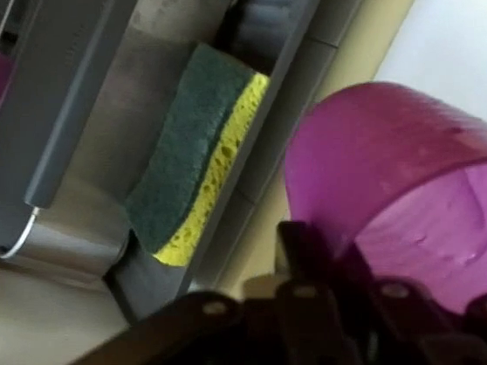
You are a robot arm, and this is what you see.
Prompt: A card covers exactly one half of the image, right or left. Which half must it be if the white soap bottle @ x=22, y=325 is hidden?
Response: Left

Prompt: To protect a centred gripper from the purple cup, on which side should a bumper pad go, right or left?
Response: Right

Prompt: If I tell someone to run a cable straight from the camera to one object, which needs more cable, the purple cup or the white soap bottle @ x=22, y=325?
Response: The white soap bottle

Prompt: If some code reports x(the white soap bottle @ x=22, y=325) > x(the purple cup) for this photo, which way across the image, right or left, does its x-axis run?
Response: Left

Prompt: Using a depth slice that isolates whichever of the green-yellow sponge and the purple cup is nearer, would the slice contain the purple cup?
Response: Yes

Prompt: With image rows numbered from the top starting at zero, is the row number of the purple cup larger than that of the white soap bottle @ x=22, y=325?
Response: No

